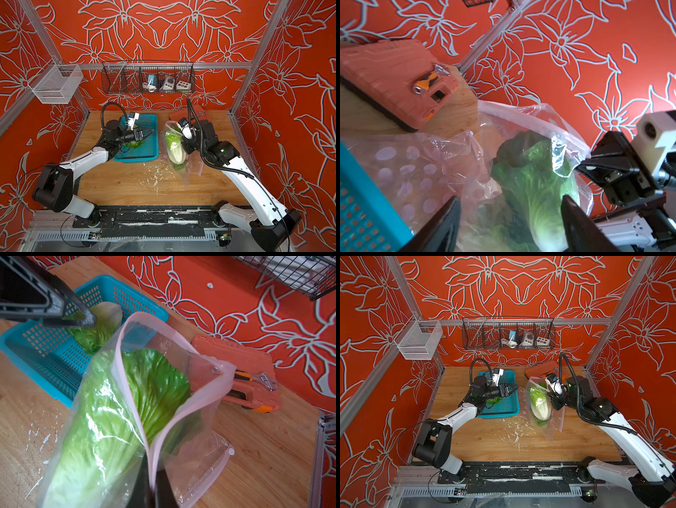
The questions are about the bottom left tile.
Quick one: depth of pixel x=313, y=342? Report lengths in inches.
18 in

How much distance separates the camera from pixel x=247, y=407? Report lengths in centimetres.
46 cm

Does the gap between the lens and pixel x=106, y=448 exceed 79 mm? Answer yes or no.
yes

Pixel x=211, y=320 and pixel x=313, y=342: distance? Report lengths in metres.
0.30 m

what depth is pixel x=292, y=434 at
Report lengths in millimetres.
477 mm

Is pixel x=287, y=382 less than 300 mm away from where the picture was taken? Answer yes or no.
no

